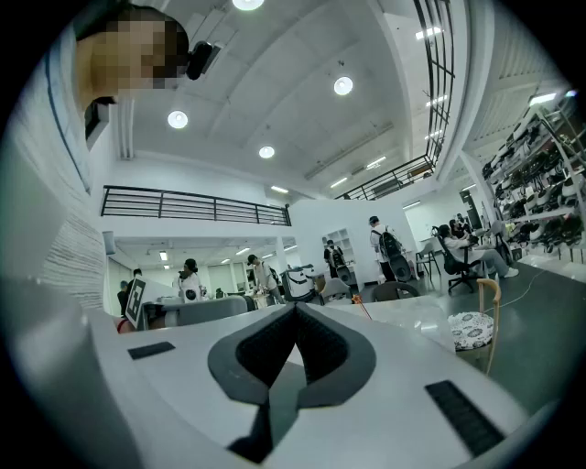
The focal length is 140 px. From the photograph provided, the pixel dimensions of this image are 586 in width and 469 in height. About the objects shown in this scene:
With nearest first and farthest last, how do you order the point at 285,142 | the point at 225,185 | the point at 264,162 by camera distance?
the point at 225,185 < the point at 285,142 < the point at 264,162

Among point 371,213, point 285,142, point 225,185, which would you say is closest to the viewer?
point 371,213

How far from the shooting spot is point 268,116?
151.60 inches

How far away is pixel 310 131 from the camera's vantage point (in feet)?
15.698

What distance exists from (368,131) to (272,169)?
15.710ft

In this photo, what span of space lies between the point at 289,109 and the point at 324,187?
5.731m

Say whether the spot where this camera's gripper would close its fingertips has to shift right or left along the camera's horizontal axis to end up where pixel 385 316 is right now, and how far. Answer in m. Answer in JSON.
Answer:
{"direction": "right", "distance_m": 0.517}

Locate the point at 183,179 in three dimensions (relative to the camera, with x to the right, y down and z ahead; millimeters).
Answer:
(-3459, -1779, 3437)

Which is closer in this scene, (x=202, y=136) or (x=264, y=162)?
(x=202, y=136)

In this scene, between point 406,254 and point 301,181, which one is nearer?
point 406,254

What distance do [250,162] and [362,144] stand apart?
521.9cm

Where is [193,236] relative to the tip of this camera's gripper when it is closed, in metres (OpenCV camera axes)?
(-2.578, -0.040, 2.969)

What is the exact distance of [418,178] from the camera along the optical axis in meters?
3.983

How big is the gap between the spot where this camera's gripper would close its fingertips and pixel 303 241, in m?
5.111

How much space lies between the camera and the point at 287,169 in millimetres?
6816

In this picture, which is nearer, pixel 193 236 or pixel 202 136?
pixel 193 236

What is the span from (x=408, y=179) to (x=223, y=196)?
694.9 centimetres

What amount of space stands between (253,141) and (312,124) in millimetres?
2418

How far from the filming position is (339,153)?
20.495 ft

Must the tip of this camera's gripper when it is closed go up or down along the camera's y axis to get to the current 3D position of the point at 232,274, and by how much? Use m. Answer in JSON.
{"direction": "down", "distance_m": 1.847}

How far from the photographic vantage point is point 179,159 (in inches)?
132.03

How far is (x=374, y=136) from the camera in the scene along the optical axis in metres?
5.047

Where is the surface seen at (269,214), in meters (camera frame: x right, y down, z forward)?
(-1.031, -0.874, 5.539)

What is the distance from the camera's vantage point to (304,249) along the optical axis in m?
5.149

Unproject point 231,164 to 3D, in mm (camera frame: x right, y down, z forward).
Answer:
(-2432, -2743, 4663)

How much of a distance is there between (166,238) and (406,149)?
10222 mm

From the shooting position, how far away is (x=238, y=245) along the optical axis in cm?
499.1
